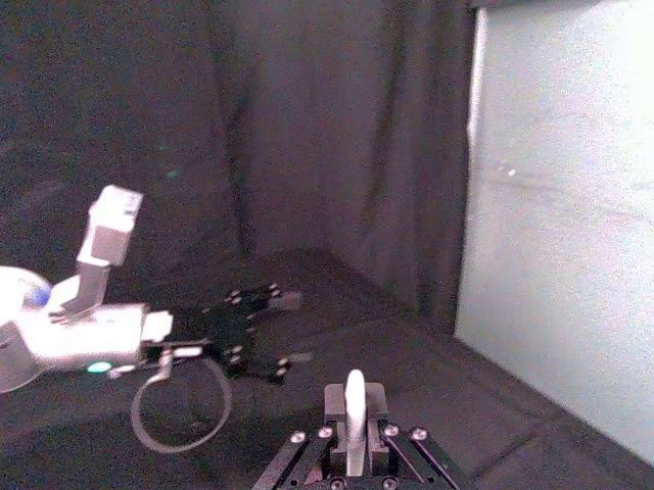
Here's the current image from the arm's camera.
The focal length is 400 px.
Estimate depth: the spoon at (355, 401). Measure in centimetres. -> About 14.3 centimetres.
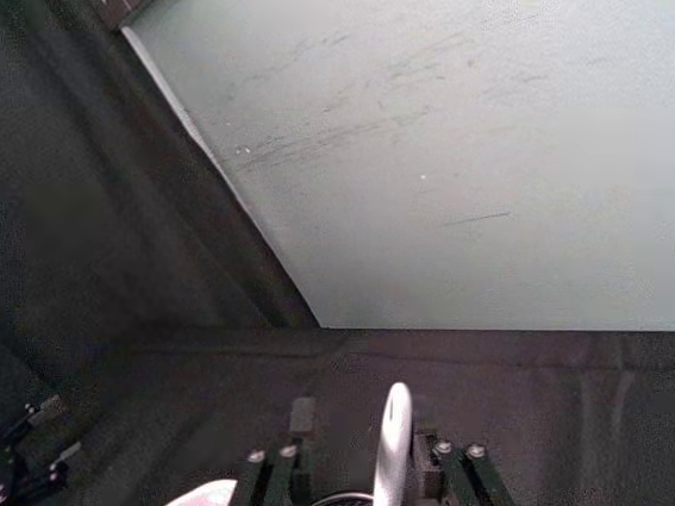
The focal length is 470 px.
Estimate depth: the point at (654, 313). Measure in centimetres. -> About 70.2 centimetres.
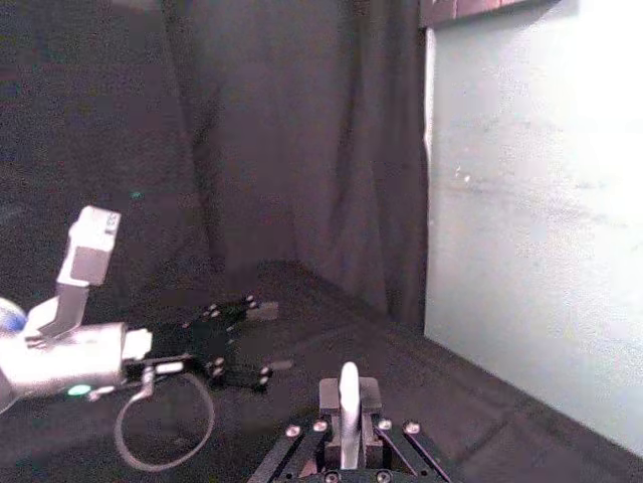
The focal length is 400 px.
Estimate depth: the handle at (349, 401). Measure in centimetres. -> About 14.5 centimetres.
